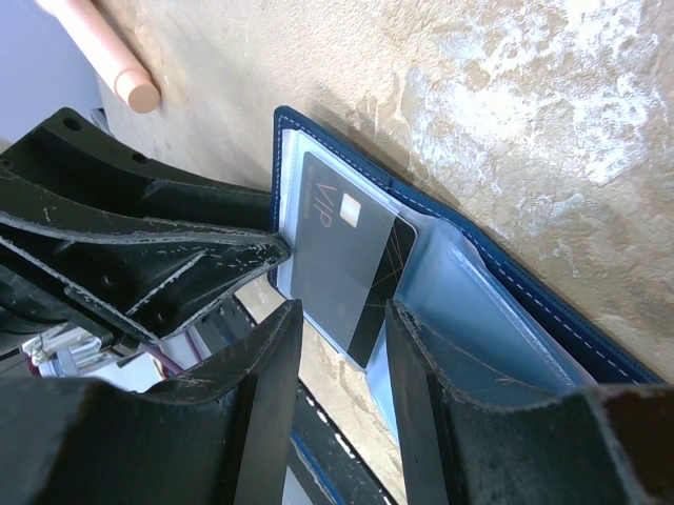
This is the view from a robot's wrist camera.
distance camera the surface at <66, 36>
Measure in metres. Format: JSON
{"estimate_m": 0.525}
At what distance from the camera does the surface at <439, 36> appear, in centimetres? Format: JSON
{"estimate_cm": 11.2}
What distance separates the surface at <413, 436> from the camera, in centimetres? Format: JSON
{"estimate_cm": 9.0}
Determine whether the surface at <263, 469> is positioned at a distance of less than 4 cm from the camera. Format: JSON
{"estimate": false}
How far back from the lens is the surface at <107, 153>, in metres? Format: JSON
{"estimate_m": 0.193}
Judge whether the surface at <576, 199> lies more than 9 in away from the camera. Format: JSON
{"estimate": false}
